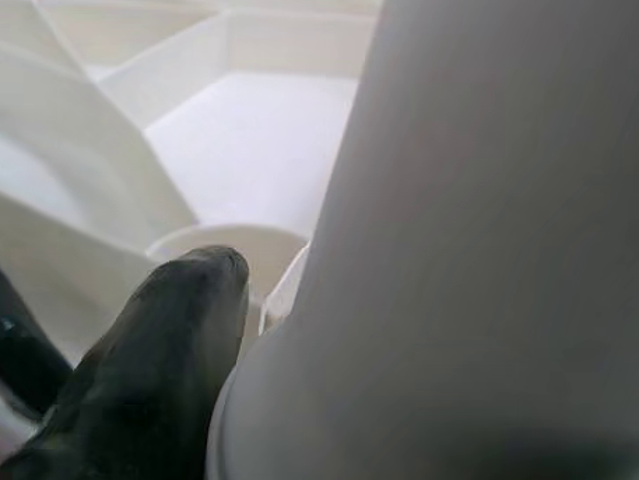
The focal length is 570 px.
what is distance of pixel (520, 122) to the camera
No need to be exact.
In camera coordinates, pixel (520, 122) has a depth of 6 cm.
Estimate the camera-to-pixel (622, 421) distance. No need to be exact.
The range from the camera to pixel (622, 421) is 7 cm.
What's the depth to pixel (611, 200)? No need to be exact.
Pixel (611, 200) is at a depth of 5 cm.
